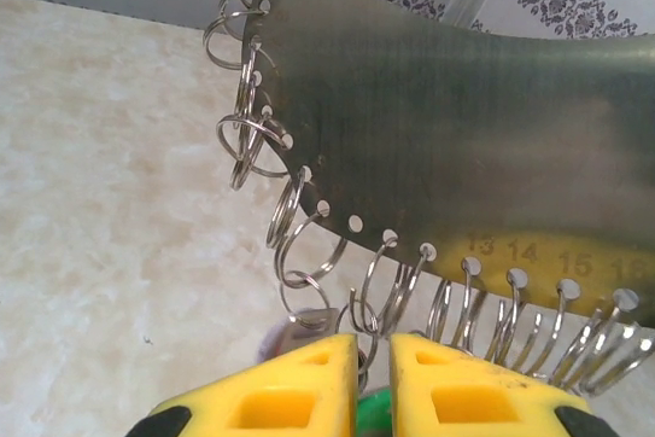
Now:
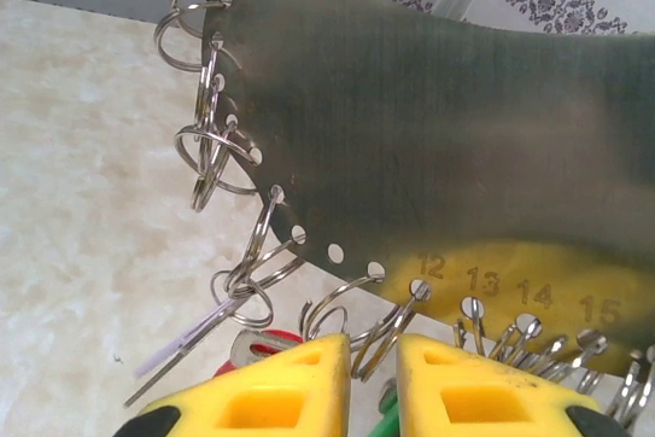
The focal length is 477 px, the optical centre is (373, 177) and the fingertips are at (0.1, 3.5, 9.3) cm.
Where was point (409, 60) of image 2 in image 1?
[422, 60]
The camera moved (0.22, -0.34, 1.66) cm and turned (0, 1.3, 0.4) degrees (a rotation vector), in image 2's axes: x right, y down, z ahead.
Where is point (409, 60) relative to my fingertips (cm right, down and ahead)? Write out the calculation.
Match in image 1: (422, 60)
Lens distortion: small
Corrected for the turn = (422, 60) rotated by (0, -1.3, -0.4) degrees = (410, 60)
Parallax in x = 410 - 409 = 1 px, too small to triangulate
Estimated depth ≈ 9.1 cm
Right of the camera = (x - centre x) × depth / focal length = (409 - 373) × 9.1 / 477 = 0.7 cm
Down from the camera = (y - centre y) × depth / focal length = (60 - 177) × 9.1 / 477 = -2.2 cm
From the fingertips = (right, down, depth) - fingertips = (0.7, -2.2, 9.1) - (0.1, 3.5, 9.3) = (0.6, -5.7, -0.2) cm
Would closing now pinch that exact spot? no
